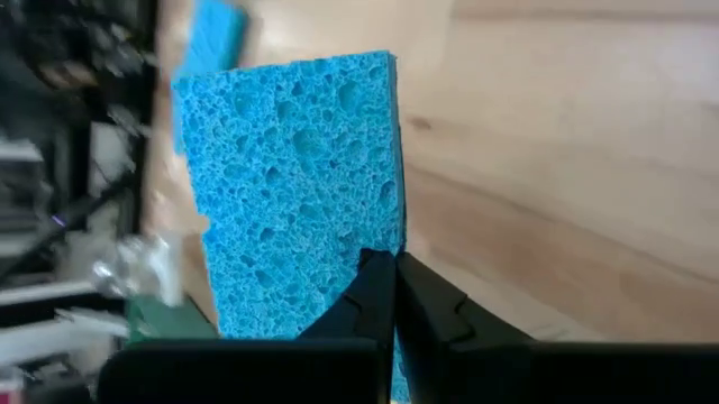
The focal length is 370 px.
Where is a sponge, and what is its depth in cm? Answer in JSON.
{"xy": [290, 128], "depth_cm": 10.1}
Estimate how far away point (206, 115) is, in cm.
10.5
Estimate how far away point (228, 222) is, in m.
0.11
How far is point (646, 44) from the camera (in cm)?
12.8
